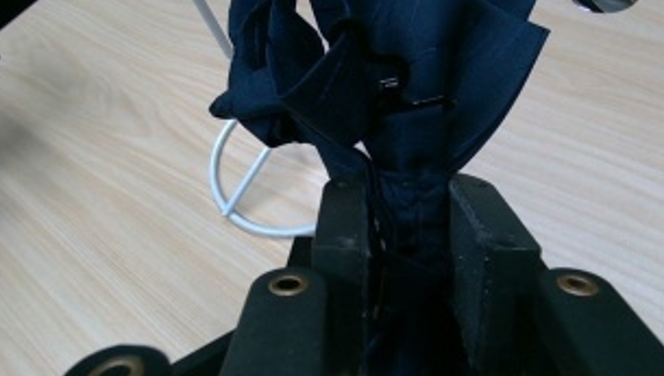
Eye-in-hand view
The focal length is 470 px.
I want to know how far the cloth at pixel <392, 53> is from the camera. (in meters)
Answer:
About 0.093 m.
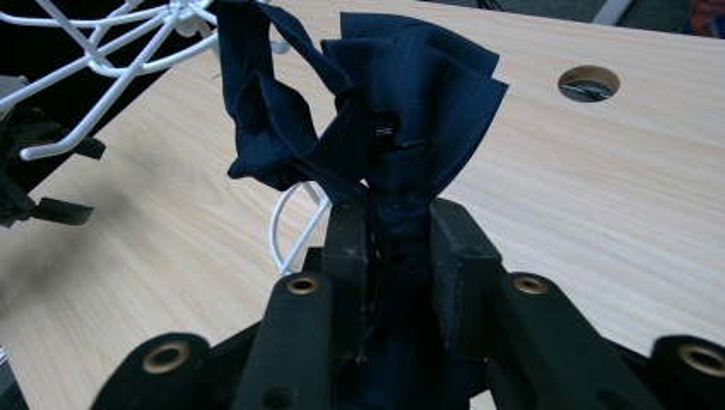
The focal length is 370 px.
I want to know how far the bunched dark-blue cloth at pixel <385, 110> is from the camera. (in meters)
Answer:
About 0.093 m.
